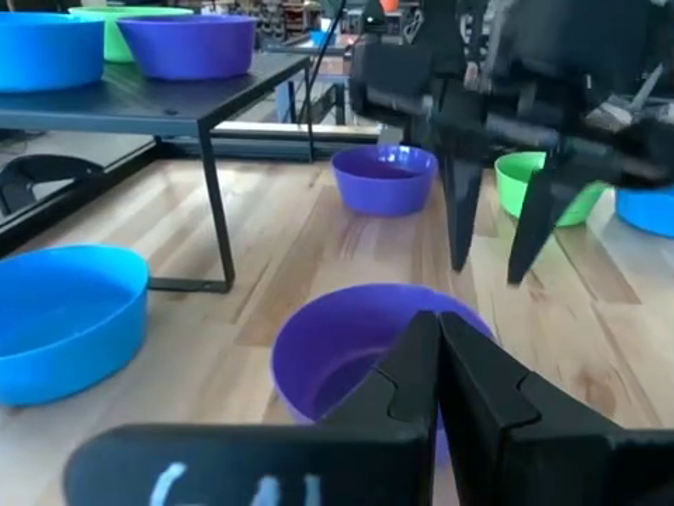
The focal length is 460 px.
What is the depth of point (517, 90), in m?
0.22
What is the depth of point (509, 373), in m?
0.07
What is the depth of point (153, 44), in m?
0.37
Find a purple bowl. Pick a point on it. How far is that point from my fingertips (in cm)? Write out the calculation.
Where the fingertips would meet: pixel (444, 336), depth ≈ 11.0 cm
Purple bowl: pixel (188, 48), depth ≈ 37.9 cm
Forward = object depth - fingertip depth = 37.9 - 11.0 = 26.9 cm
Right of the fingertips ≈ -18.9 cm
Down from the fingertips ≈ -19.4 cm
Distance = √(forward² + right² + down²) = √(26.9² + (-18.9)² + (-19.4)²) = 38.2 cm
